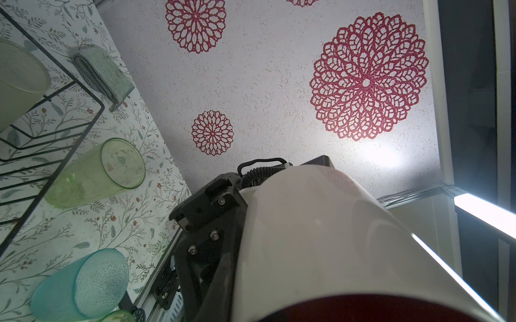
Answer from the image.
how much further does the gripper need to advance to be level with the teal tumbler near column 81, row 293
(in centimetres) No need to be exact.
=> 7
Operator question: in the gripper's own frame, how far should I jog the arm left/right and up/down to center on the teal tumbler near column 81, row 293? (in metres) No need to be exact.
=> left: 0.19, down: 0.15
